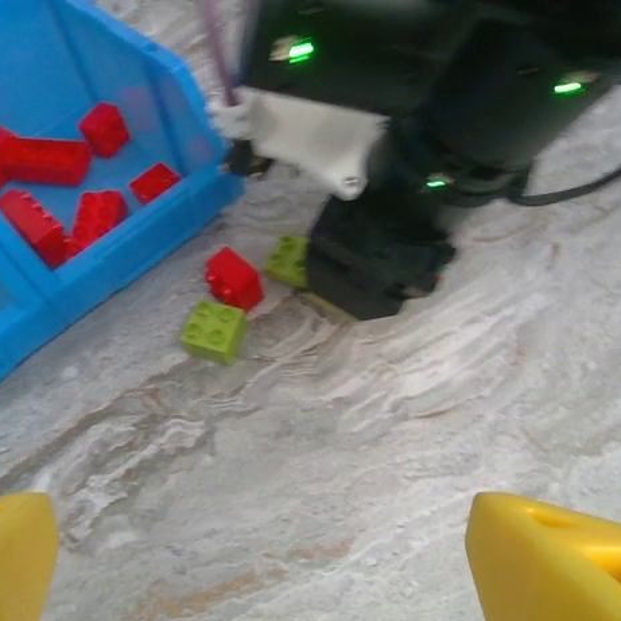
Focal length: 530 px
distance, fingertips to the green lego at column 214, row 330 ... 9 inches
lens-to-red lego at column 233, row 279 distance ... 13 inches
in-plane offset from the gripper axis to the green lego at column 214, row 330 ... left by 1 inch, down by 3 inches
